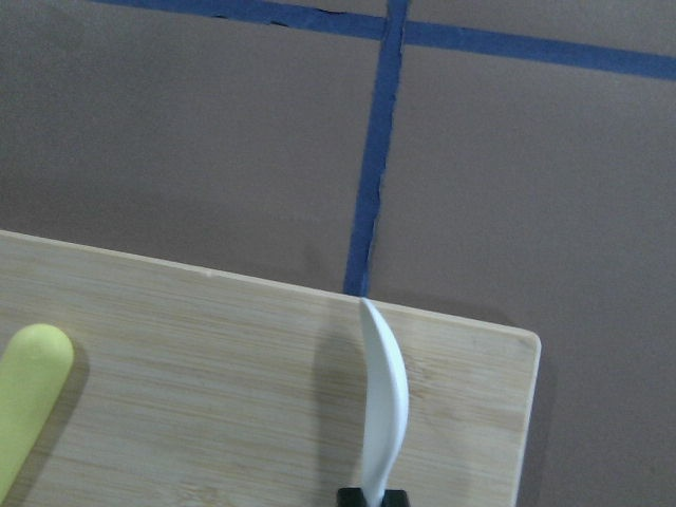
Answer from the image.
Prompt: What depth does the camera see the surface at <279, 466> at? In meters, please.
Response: It's about 0.17 m away.

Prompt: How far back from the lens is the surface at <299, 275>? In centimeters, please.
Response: Maybe 19 cm.

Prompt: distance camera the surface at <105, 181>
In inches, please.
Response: Close to 8 in.

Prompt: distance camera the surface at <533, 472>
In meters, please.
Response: 0.18 m.

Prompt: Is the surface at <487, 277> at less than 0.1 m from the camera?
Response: no

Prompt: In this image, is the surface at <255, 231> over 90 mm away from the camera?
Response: yes

